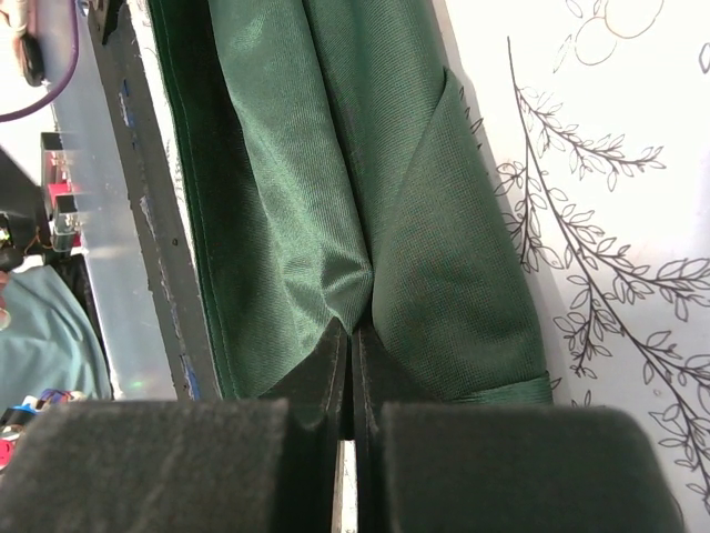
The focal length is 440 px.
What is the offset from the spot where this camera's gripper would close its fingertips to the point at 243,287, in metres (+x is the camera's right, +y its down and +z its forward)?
(-0.042, -0.013, 0.021)

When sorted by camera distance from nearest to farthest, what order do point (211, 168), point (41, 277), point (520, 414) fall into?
point (520, 414)
point (211, 168)
point (41, 277)

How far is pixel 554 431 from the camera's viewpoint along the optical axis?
0.106ft

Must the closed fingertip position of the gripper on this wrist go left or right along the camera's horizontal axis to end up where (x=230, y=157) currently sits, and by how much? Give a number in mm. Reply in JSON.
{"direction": "left", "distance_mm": 47}

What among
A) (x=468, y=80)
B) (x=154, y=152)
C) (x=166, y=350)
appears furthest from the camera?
(x=166, y=350)

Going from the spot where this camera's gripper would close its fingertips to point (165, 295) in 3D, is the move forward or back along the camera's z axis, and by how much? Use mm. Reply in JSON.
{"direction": "forward", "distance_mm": 207}

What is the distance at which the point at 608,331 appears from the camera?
9.2 centimetres

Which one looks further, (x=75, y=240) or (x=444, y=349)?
(x=75, y=240)

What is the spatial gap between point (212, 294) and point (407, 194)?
0.09 metres

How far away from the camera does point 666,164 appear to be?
0.08m

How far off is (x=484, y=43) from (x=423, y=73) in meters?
0.01

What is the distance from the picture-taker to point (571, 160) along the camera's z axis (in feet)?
0.30

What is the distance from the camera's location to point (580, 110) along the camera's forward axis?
0.09 meters

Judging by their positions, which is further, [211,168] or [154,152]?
[154,152]

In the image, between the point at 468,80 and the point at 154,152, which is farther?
the point at 154,152

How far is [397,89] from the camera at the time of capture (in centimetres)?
10.8

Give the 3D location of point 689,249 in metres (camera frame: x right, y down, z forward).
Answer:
(0.061, -0.004, 0.078)

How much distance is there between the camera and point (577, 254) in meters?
0.09

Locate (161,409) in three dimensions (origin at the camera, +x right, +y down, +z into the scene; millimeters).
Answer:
(-15, 11, 34)

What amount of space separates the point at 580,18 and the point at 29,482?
0.11 meters

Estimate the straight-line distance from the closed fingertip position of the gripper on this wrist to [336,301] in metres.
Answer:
0.02

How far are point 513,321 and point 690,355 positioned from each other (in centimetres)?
3.3

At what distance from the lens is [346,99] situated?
127 mm

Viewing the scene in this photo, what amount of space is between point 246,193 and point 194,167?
21 millimetres

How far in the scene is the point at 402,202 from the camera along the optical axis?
110mm

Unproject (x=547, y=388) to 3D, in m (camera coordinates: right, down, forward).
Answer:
(0.044, 0.027, 0.100)
